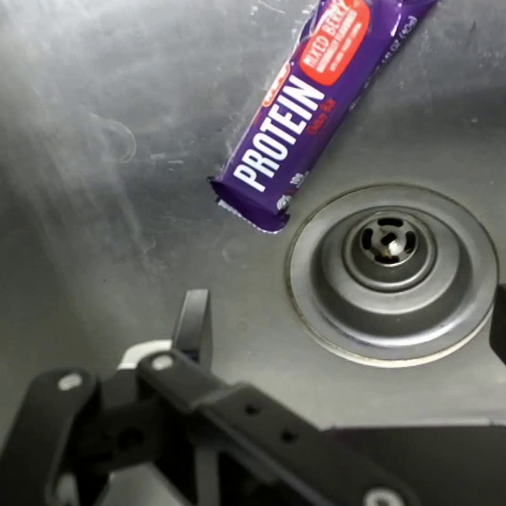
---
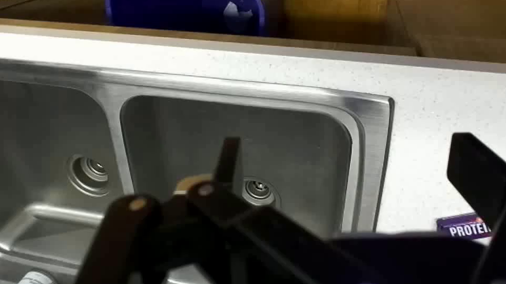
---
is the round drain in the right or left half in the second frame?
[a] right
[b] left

b

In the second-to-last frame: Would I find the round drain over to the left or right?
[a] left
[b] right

b

